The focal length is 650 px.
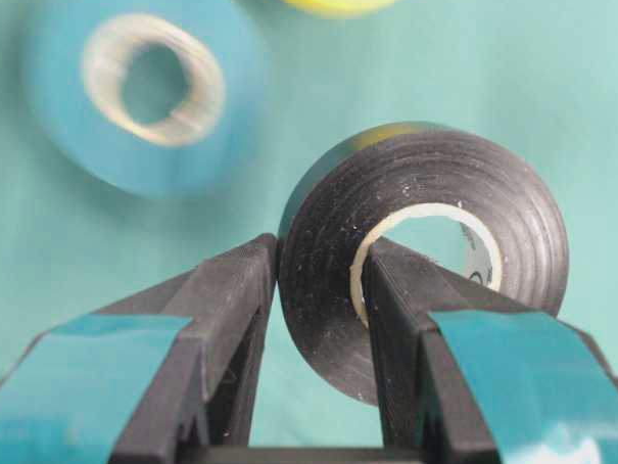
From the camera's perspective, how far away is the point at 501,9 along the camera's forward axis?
0.834ft

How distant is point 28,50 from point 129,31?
3.4 centimetres

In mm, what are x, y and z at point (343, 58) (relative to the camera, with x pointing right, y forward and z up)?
(13, 242, 64)

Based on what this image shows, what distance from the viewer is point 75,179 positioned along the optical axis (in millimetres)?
223

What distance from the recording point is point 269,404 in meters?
0.247

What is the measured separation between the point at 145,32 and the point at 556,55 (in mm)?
161

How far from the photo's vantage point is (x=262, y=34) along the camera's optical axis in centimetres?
23.4

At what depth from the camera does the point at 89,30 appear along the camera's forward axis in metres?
0.215

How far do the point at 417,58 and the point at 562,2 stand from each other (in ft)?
0.218

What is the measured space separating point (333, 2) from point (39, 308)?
0.147 meters

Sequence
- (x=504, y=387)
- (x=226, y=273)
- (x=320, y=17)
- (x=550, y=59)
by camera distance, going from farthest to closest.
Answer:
(x=550, y=59) → (x=320, y=17) → (x=226, y=273) → (x=504, y=387)

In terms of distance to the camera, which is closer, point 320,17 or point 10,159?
point 10,159

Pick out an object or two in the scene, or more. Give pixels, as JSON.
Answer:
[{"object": "black tape", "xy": [425, 252]}]

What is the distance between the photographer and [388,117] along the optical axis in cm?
24.8

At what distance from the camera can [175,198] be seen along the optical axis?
0.232 metres

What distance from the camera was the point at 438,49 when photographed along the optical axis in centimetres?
25.0

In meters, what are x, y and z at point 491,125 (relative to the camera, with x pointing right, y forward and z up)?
(0.073, 0.258, 0.042)

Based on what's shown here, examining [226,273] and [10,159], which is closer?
[226,273]
